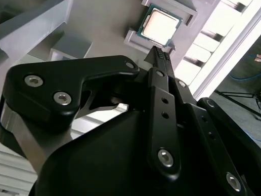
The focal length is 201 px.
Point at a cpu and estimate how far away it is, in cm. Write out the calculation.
Location: (159, 26)
Edge pixels: (144, 18), (174, 33)
Apparent size = √((174 - 144)² + (33 - 18)²) = 34 px
Actual size ≈ 3.6 cm
Distance = focal length · actual size / apparent size = 201 · 3.6 / 34 = 21.3 cm
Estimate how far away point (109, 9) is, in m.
0.218
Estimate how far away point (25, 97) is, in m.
0.068
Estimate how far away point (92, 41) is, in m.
0.239
